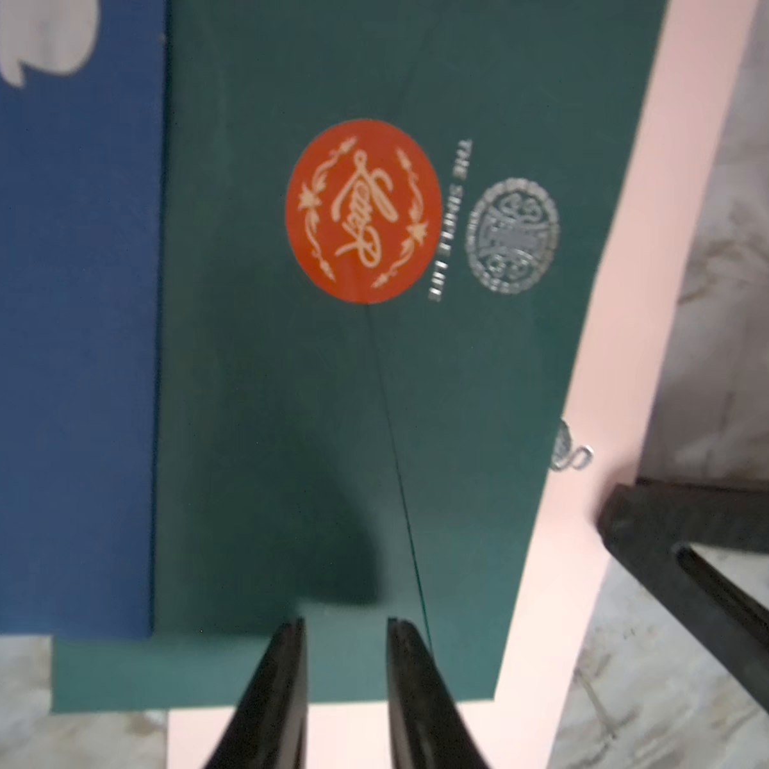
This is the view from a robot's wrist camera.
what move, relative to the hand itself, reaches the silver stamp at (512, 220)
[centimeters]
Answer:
3.5 cm to the right, then 7.8 cm up, then 3.6 cm forward
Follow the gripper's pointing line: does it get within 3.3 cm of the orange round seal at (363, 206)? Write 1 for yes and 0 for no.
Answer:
0
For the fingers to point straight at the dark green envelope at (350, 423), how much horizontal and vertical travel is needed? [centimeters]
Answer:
0.0 cm to the right, then 4.0 cm up
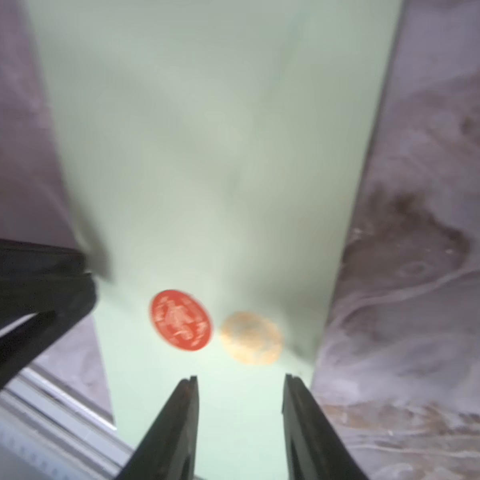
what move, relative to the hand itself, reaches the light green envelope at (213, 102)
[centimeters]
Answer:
0.9 cm to the left, then 8.6 cm up, then 2.9 cm forward
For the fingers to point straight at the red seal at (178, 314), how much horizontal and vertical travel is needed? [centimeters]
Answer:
2.9 cm to the left, then 0.5 cm up
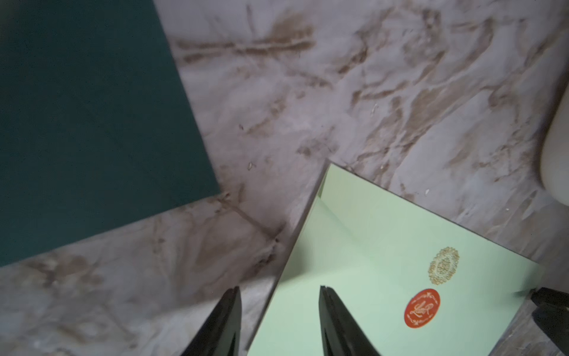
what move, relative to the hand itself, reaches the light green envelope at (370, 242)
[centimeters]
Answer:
5.3 cm to the right, then 0.6 cm up, then 2.8 cm forward
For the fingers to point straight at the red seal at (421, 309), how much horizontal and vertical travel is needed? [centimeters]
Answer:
10.1 cm to the right, then 5.2 cm down
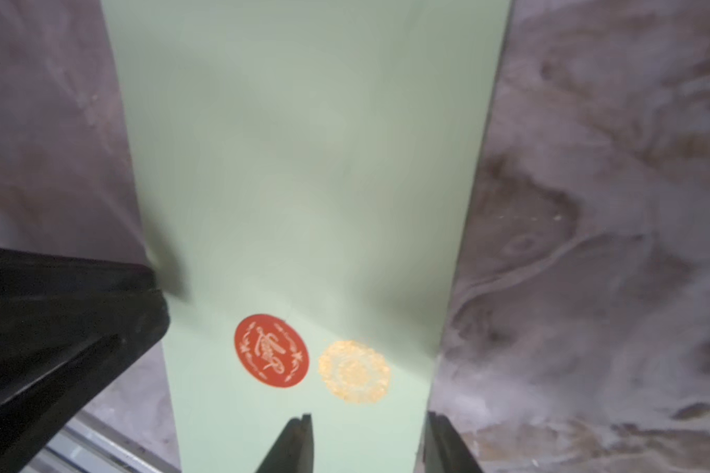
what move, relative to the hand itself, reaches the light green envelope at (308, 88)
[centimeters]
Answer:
1.7 cm to the left, then 7.9 cm up, then 3.8 cm forward
